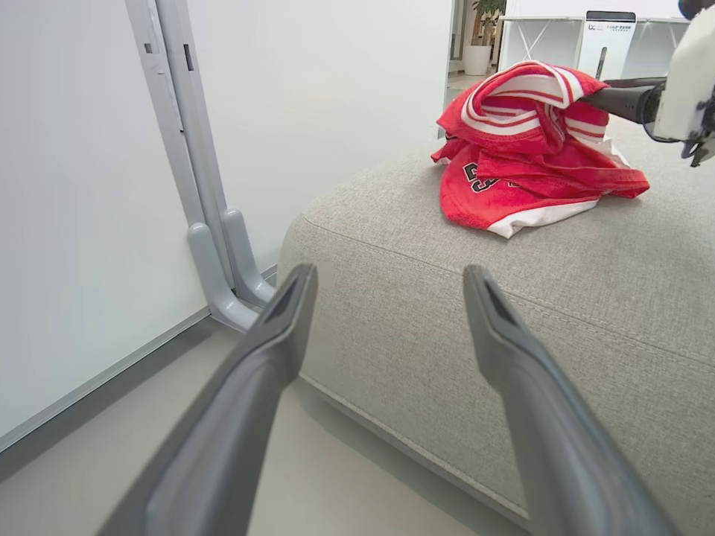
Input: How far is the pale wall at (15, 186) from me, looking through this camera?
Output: 40.9 cm from the camera.
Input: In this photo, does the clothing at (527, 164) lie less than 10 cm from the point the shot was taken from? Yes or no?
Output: no
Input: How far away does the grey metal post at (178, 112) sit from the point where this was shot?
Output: Looks like 54.1 cm.
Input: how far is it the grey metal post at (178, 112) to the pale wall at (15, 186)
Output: approx 22.5 cm
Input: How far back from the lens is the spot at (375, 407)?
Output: 41.2 cm.
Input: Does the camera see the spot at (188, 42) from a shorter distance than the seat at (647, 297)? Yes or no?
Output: no
